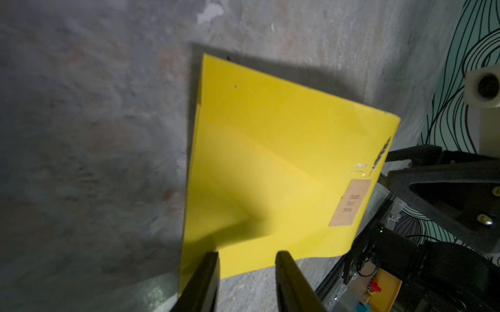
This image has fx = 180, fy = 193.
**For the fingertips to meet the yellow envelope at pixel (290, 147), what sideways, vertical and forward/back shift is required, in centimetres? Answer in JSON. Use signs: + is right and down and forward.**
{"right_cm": 2.4, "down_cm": -5.0, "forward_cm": 2.6}

